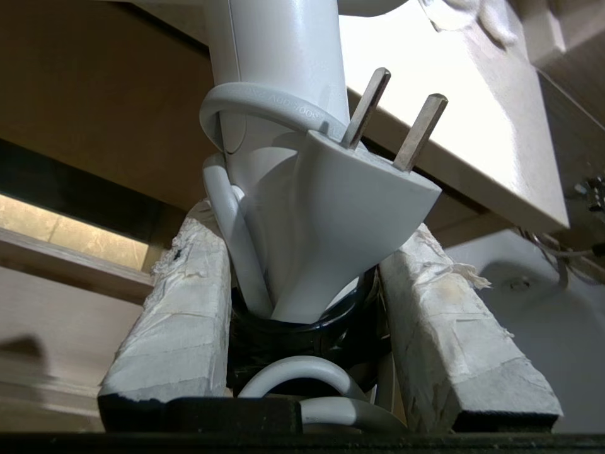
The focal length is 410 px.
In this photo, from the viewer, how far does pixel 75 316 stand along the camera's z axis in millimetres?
655

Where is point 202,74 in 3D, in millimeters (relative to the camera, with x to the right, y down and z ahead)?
(-93, -141, 368)

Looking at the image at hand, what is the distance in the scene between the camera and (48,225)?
67.6cm

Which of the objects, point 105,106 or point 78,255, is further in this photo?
point 78,255

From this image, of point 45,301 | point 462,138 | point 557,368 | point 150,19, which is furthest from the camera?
point 557,368

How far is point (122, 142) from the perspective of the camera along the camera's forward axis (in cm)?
47.9

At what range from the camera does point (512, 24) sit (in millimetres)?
614

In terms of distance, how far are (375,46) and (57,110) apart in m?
0.35

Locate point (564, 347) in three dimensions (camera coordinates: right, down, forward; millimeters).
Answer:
(590, 272, 963)

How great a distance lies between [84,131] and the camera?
0.47 meters

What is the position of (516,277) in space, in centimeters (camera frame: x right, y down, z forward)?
(44.9, 10.7, 89.7)

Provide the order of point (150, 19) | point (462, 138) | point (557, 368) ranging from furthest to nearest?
point (557, 368) > point (462, 138) > point (150, 19)

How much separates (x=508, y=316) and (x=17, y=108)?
38.58 inches

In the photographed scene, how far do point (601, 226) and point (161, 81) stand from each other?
887mm

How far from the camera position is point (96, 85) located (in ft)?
1.30

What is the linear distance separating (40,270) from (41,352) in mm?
131

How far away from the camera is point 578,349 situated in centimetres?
97.7

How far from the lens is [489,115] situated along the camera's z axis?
1.597ft

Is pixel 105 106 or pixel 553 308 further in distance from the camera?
pixel 553 308

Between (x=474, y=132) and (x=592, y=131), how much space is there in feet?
1.26

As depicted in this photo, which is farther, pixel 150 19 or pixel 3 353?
pixel 3 353

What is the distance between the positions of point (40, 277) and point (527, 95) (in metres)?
0.78

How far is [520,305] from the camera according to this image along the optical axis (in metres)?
0.93
